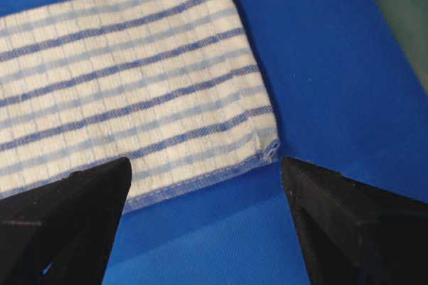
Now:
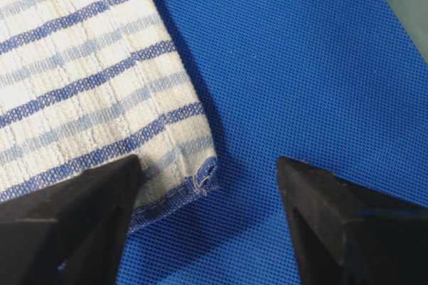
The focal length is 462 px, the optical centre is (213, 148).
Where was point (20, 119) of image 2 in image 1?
[159, 104]
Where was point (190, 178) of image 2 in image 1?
[261, 150]
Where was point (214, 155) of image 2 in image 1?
[277, 138]
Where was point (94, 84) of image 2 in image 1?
[206, 87]
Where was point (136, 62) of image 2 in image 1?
[233, 76]
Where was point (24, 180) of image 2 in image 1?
[159, 141]
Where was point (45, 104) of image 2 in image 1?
[175, 96]
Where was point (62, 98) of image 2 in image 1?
[186, 93]
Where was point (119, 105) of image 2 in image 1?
[220, 102]
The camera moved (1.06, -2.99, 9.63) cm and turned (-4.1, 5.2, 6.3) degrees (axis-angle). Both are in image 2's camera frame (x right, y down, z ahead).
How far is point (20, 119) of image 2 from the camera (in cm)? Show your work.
Same point in image 1: (159, 104)
Lens distortion: small
Without the rotation = (159, 104) rotated by (4.1, -5.2, -6.3) degrees = (109, 78)
Disparity in x = 109 - 20 = 89 px
Pixels from centre = 109 - 213 = -104 px
Depth = (focal length × move right - pixels from centre × move ahead) / disparity = (462 × 1.06 - (-104) × 9.63) / 89 = (489.72 - (-1001.52)) / 89 = 1491.24 / 89 = 16.8 cm
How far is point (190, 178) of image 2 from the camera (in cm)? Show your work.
Same point in image 1: (261, 150)
Lens distortion: small
Without the rotation = (261, 150) rotated by (4.1, -5.2, -6.3) degrees = (217, 114)
Disparity in y = 114 - 178 = -64 px
Pixels from centre = 114 - 148 = -34 px
Depth = (focal length × move down - pixels from centre × move ahead) / disparity = (462 × (-2.99) - (-34) × 9.63) / (-64) = (-1381.38 - (-327.42)) / (-64) = -1053.96 / (-64) = 16.5 cm
